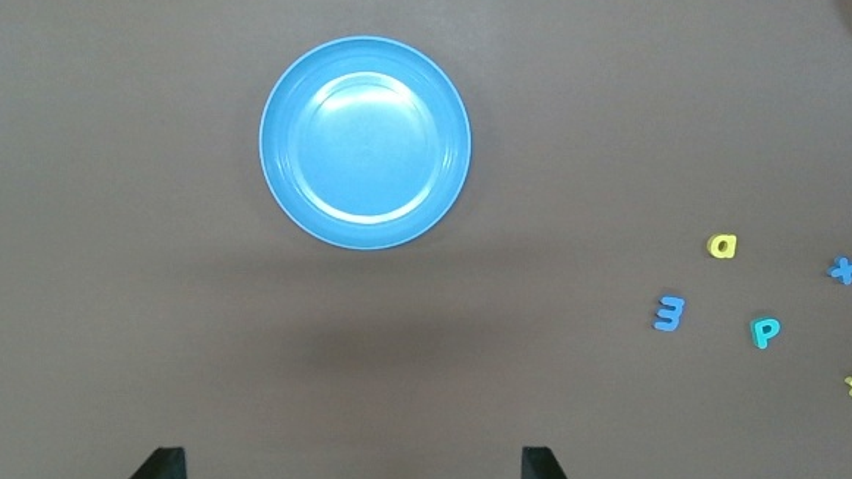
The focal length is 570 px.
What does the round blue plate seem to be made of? Shiny plastic
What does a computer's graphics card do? It produces the images that are shown on the screen.
In the direction the gripper is pointing, how far off is the blue plate at (367,139) (cm)? About 39.6 cm.
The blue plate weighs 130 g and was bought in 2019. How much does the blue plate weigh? The blue plate weighs 130 g.
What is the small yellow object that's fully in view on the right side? A toy letter "a"
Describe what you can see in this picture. An empty blue plate sits on a plain grey-brown surface, left of the middle and near the top. A few small colourful shapes, some like letters, are scattered on the right, with some cut off by the edge. Two dark gripper tips poke in at the bottom.
